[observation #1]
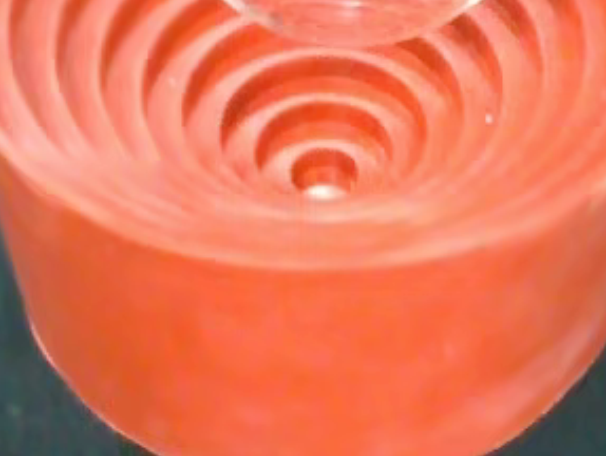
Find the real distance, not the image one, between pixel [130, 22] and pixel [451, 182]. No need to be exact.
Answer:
5 centimeters
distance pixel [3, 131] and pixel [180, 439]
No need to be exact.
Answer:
5 centimeters
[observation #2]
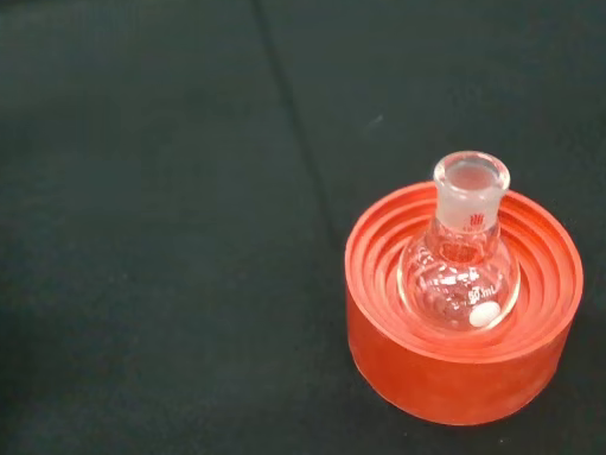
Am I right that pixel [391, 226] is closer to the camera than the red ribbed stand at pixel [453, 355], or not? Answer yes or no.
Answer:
no
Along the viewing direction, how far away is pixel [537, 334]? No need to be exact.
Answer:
27 centimeters
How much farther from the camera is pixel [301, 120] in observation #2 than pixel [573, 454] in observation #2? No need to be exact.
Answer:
14 centimeters
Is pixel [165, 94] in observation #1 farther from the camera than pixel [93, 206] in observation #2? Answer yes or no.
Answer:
no
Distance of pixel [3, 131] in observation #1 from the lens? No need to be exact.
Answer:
14 centimeters
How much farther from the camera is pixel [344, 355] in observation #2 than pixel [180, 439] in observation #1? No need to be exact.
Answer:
16 centimeters
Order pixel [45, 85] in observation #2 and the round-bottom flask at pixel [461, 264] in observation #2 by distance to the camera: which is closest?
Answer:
the round-bottom flask at pixel [461, 264] in observation #2
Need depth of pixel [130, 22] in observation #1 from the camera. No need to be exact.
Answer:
18 centimeters
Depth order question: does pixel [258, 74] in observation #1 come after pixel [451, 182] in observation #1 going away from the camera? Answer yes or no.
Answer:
yes
